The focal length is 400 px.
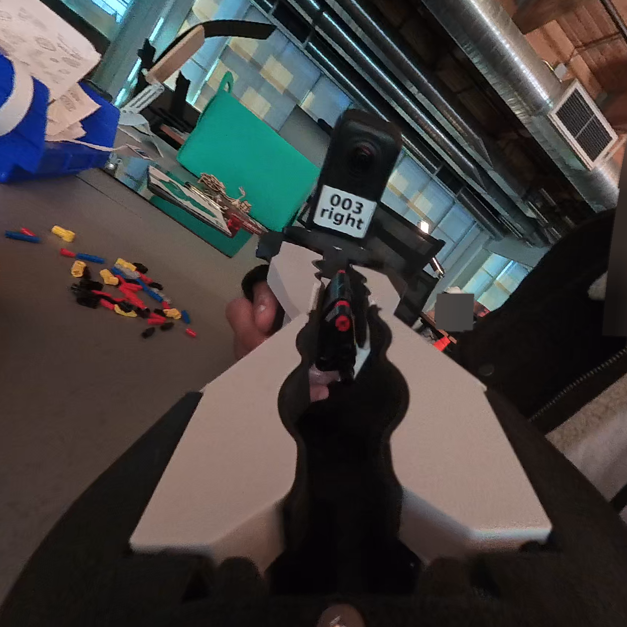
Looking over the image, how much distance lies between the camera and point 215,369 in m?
0.363

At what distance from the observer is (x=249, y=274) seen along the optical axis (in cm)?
26.7

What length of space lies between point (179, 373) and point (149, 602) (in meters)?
0.281

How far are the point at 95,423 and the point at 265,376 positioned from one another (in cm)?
17.5

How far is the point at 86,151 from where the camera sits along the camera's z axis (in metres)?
0.515

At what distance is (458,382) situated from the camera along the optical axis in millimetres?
94

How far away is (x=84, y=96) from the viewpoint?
55.0 centimetres

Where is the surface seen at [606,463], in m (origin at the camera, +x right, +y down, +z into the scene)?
(0.194, 0.100, 0.240)

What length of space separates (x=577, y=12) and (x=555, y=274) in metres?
4.411

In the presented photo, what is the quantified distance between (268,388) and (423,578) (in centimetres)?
5.3

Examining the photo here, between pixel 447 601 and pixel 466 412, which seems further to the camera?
pixel 466 412

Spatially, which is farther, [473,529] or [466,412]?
[466,412]

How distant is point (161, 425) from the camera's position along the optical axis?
8.6cm

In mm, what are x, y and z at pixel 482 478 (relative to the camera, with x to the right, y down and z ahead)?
(31, 31, 69)

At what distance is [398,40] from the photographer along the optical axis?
500.5 centimetres

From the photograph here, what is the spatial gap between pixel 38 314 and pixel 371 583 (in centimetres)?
27.0

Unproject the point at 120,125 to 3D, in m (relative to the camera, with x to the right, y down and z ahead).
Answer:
(-0.535, -0.516, 1.259)

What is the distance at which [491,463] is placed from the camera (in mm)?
71

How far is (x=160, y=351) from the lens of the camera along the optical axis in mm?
335

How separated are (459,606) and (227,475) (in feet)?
0.144
